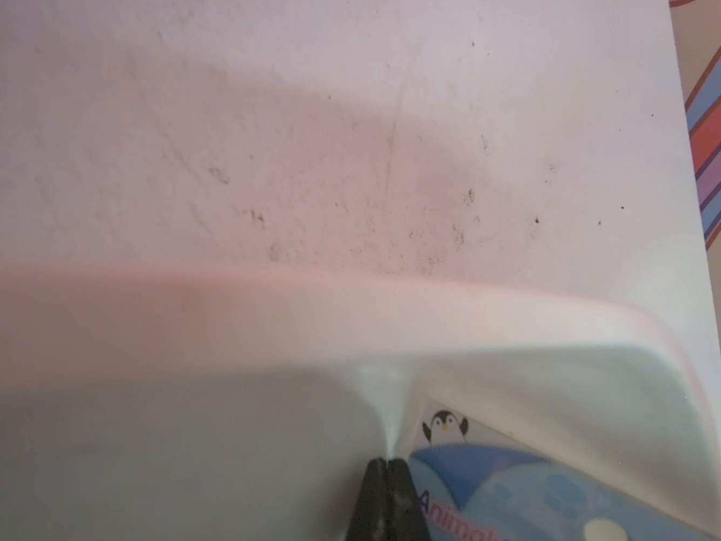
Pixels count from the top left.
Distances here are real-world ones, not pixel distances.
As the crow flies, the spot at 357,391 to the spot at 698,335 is 28.4 centimetres.
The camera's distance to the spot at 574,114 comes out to 16.6 centimetres.
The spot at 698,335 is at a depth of 24.5 centimetres.
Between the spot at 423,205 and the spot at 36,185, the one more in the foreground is the spot at 36,185.
